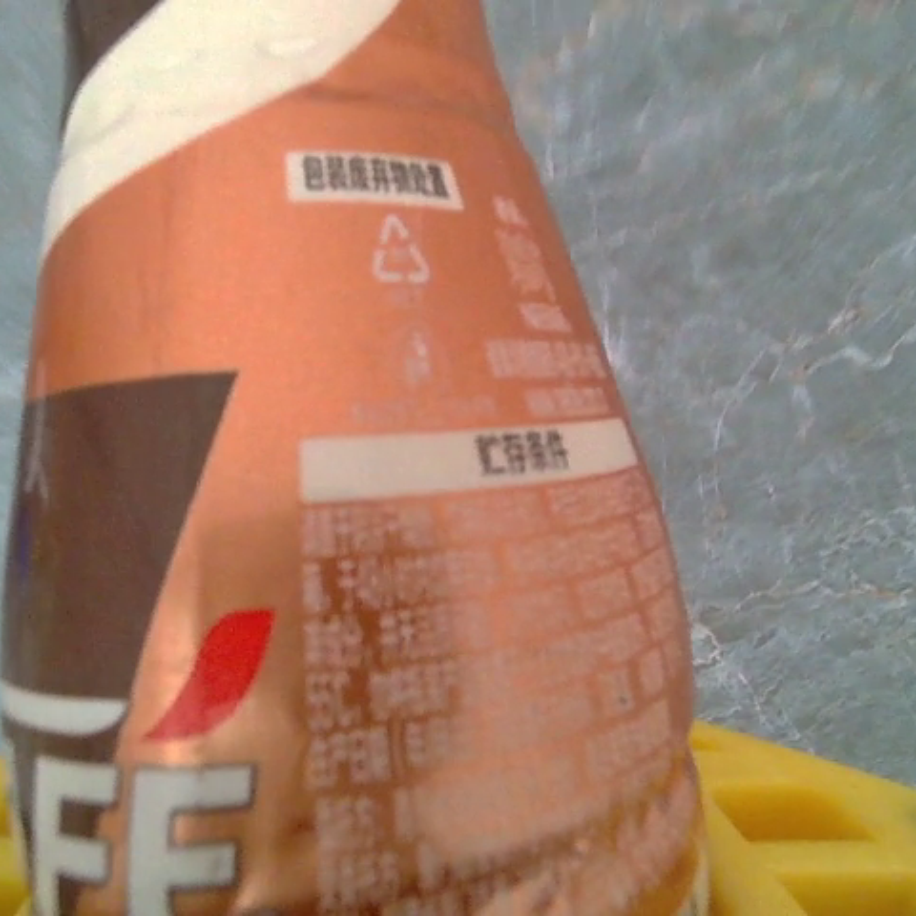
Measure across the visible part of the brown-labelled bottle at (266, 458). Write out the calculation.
Real size ≈ 5.2 cm
Edges: (20, 458), (640, 458)
Size in the image = 640 - 20 = 620 px
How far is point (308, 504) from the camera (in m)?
0.051
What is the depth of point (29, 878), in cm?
5.2
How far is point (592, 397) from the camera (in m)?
0.066
